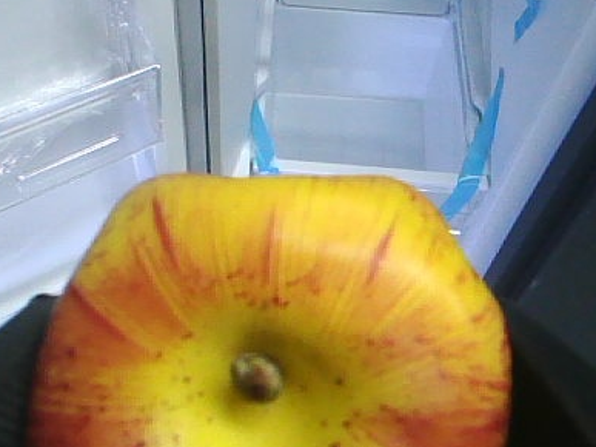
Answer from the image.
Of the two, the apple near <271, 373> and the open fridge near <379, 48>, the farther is the open fridge.
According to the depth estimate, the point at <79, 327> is ninety-two millimetres from the camera.
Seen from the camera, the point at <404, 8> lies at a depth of one thousand one hundred thirty-four millimetres.
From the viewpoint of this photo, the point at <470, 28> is one thousand forty-nine millimetres away.
